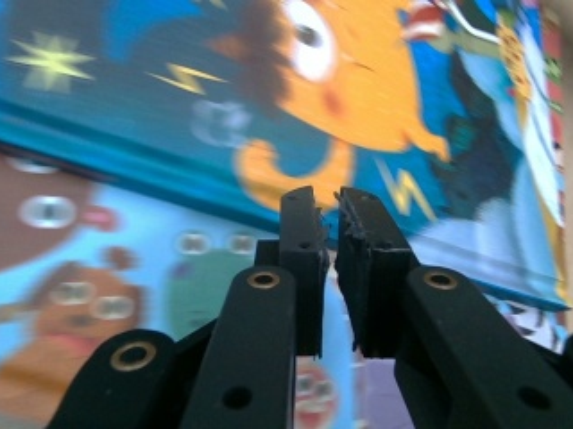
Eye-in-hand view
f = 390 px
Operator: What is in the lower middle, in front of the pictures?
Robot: It is a two-fingered robot gripper.
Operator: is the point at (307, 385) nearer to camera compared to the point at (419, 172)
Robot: yes
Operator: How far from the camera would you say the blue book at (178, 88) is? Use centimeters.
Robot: about 11.6 cm
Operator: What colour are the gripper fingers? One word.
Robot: Black
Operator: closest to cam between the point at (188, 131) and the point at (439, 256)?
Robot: the point at (188, 131)
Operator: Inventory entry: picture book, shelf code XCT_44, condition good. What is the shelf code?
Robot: The shelf code is XCT_44.
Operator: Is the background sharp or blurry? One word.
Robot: Blurry
